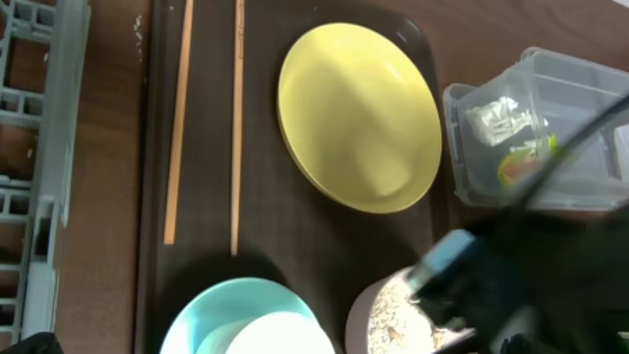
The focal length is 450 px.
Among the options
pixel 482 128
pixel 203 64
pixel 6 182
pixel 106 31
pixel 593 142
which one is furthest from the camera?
pixel 593 142

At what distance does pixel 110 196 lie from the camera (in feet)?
1.012

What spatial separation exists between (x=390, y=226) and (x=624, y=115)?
42.5 cm

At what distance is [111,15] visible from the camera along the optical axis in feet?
1.124

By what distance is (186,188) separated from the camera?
13.26 inches

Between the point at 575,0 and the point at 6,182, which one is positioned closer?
the point at 6,182

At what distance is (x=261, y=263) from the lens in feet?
1.161

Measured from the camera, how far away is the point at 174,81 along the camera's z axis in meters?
0.353

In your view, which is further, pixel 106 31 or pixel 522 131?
pixel 522 131

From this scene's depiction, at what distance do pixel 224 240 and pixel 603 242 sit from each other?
0.806ft

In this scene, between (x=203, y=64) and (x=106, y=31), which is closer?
(x=106, y=31)

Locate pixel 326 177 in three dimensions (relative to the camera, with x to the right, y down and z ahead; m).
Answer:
(0.010, 0.000, 0.407)

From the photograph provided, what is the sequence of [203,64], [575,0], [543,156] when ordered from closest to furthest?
[203,64], [543,156], [575,0]

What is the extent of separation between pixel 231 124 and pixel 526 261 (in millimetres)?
243

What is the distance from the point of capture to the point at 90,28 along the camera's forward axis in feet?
1.086

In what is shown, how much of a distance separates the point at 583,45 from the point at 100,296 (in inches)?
29.33

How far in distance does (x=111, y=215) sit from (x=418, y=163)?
0.293m

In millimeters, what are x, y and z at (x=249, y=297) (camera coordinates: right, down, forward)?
(-44, 81, 295)

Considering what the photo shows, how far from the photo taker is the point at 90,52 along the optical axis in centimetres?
32.7

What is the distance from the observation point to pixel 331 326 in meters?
0.373

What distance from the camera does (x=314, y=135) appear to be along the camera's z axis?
16.22 inches

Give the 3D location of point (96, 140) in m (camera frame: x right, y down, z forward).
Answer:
(-0.156, -0.026, 0.313)

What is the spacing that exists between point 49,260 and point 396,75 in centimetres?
37.3
